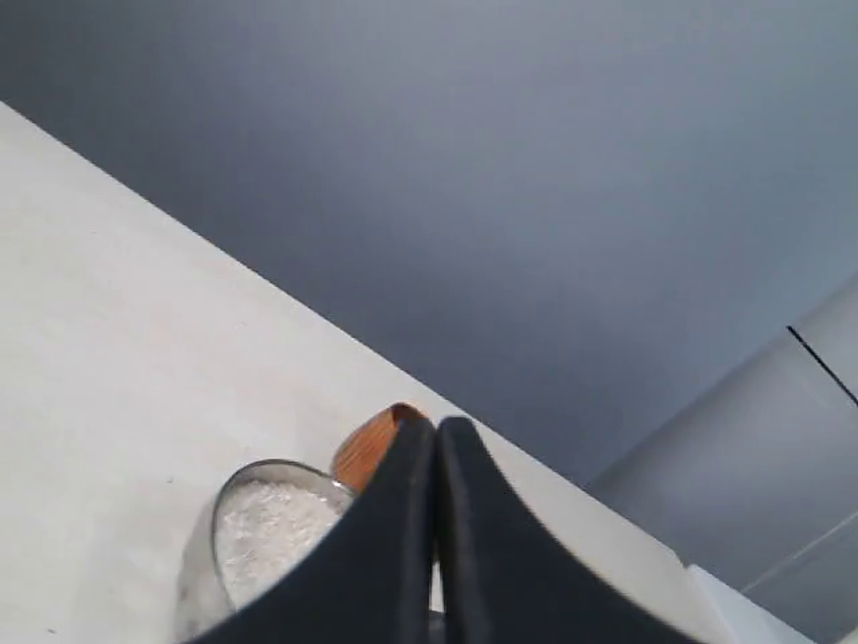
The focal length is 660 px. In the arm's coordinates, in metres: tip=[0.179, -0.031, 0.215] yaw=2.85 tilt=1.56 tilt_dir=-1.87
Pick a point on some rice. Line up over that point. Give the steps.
Rice: pixel (270, 530)
Going straight down, the gripper lands: below the picture
Gap right in the picture ≈ 0.067 m
Gap up in the picture ≈ 0.194 m
Picture right, in the arm's axes = (cos(yaw), sin(yaw)) = (cos(2.85), sin(2.85)) = (-0.958, 0.287)
Picture up, in the arm's axes = (-sin(yaw), cos(yaw)) = (-0.287, -0.958)
Move = gap right × picture right + gap up × picture up = 0.067 × (-0.958, 0.287) + 0.194 × (-0.287, -0.958) = (-0.120, -0.167) m
Target = tip + move = (0.179, -0.031) + (-0.120, -0.167) = (0.059, -0.198) m
Distance to move = √((-0.120)² + (-0.167)²) = 0.206 m
Already lined up (within 0.02 m)? 0.206 ≥ 0.02, so no
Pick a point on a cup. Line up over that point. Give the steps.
Cup: pixel (369, 447)
Going straight down, the gripper lands: below the picture
Gap right in the picture ≈ 0.119 m
Gap up in the picture ≈ 0.319 m
Picture right, in the arm's axes = (cos(yaw), sin(yaw)) = (cos(2.85), sin(2.85)) = (-0.958, 0.287)
Picture up, in the arm's axes = (-sin(yaw), cos(yaw)) = (-0.287, -0.958)
Move = gap right × picture right + gap up × picture up = 0.119 × (-0.958, 0.287) + 0.319 × (-0.287, -0.958) = (-0.206, -0.271) m
Target = tip + move = (0.179, -0.031) + (-0.206, -0.271) = (-0.027, -0.302) m
Distance to move = √((-0.206)² + (-0.271)²) = 0.340 m
Already lined up (within 0.02 m)? 0.340 ≥ 0.02, so no
